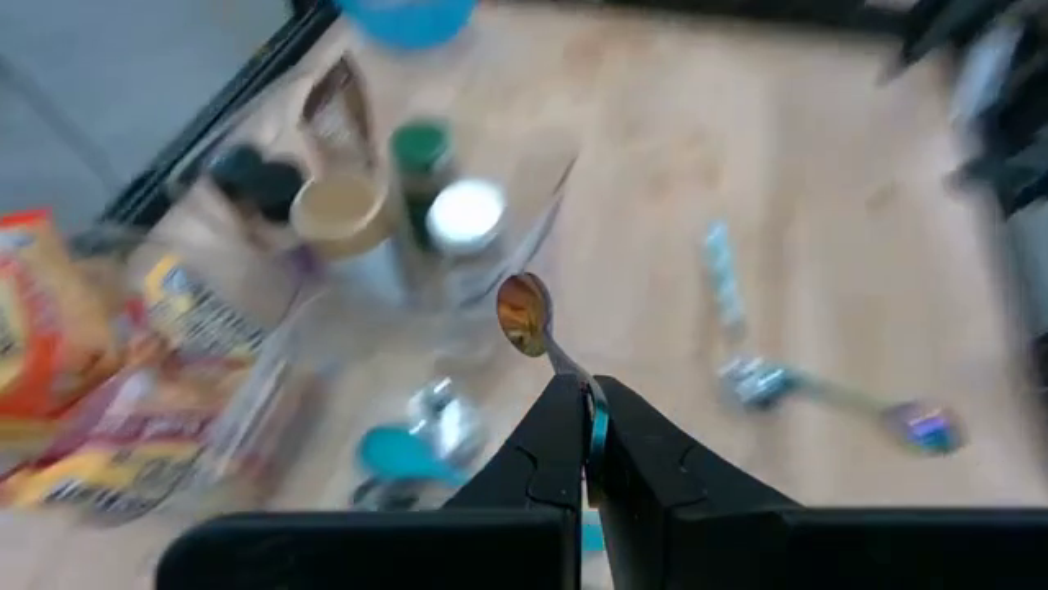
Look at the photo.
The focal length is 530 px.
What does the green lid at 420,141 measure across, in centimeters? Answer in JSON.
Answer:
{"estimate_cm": 3.9}
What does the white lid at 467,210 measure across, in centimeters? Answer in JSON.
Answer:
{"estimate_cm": 4.6}
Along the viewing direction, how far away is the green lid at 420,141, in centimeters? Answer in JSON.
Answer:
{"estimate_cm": 36.5}
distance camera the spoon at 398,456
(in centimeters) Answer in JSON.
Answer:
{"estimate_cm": 34.3}
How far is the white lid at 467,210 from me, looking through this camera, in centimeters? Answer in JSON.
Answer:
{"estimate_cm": 33.0}
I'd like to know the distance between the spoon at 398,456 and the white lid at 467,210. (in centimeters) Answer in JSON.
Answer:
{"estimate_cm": 16.4}
